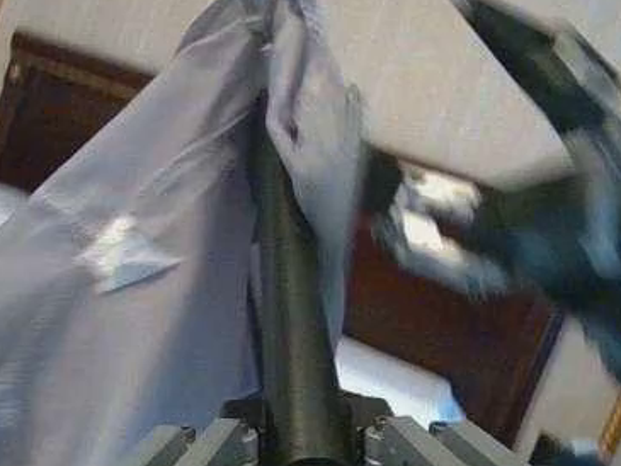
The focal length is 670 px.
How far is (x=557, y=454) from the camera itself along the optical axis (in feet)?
4.786

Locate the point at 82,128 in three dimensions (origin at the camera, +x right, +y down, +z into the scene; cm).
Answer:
(-74.2, -34.1, 214.9)

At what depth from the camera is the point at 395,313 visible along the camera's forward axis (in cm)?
181.9

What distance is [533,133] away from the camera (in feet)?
5.919

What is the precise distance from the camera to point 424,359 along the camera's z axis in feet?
5.868

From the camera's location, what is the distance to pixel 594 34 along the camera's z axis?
70.88 inches

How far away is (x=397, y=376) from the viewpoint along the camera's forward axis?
1.525 meters

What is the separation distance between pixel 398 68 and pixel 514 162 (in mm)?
415

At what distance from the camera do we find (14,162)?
2217mm

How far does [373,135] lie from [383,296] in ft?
1.519

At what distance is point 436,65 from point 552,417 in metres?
0.984

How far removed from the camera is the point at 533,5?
184.5 centimetres

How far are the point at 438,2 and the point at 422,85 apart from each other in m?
0.239

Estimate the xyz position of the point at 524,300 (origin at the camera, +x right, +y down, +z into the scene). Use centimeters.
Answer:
(53.8, 17.1, 171.9)

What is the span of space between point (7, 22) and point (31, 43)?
21.0 centimetres

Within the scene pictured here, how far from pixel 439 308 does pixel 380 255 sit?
210 millimetres

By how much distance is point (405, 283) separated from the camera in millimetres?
1813

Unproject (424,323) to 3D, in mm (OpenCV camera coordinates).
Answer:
(301, 243, 1795)
